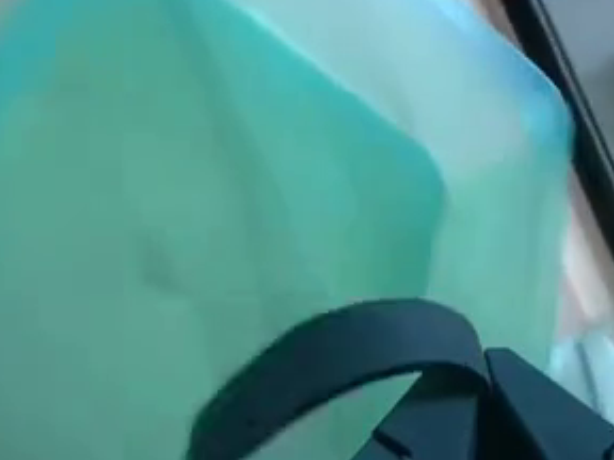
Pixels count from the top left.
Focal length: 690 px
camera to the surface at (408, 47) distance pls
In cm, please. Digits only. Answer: 30
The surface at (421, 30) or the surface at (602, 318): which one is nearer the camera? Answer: surface at (421, 30)
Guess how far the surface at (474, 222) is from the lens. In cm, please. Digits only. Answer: 32
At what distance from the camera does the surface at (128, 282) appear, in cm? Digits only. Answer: 23
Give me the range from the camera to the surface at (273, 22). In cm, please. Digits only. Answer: 31
